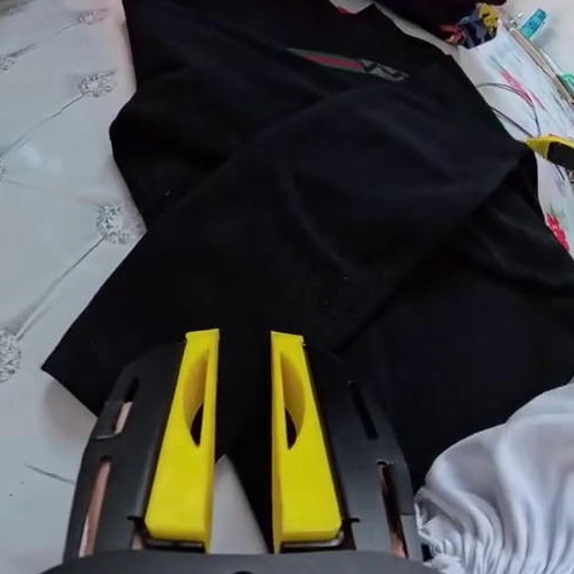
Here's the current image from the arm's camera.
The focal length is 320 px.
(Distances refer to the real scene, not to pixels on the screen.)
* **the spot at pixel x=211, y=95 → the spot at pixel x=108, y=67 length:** 116 mm
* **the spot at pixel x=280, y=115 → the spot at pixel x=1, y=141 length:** 227 mm
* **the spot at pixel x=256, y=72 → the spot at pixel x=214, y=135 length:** 100 mm
